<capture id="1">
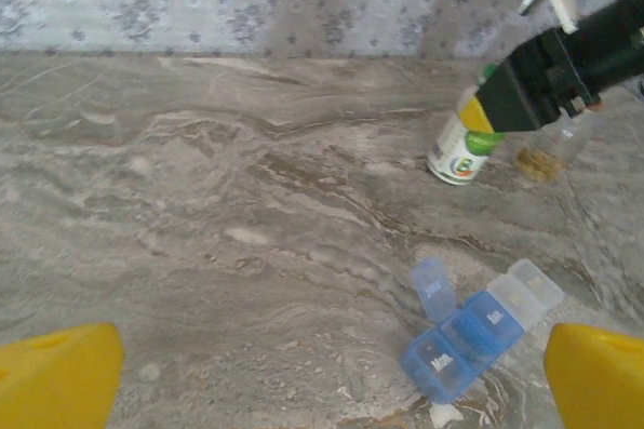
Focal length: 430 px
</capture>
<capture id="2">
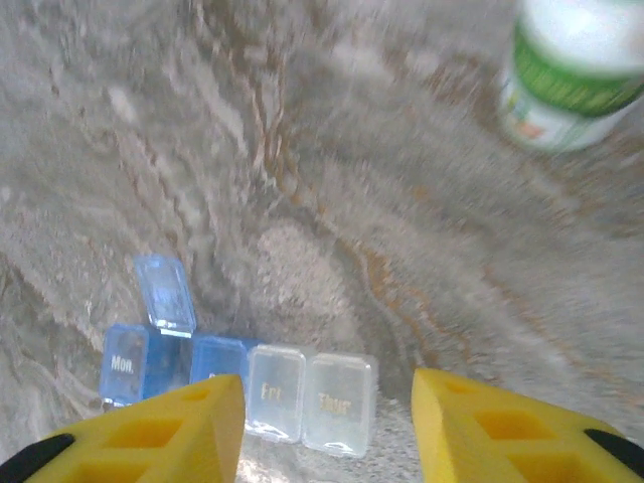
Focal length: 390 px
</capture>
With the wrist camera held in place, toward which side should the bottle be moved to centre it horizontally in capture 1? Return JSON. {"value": "left"}
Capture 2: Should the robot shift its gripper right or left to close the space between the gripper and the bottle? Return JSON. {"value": "right"}
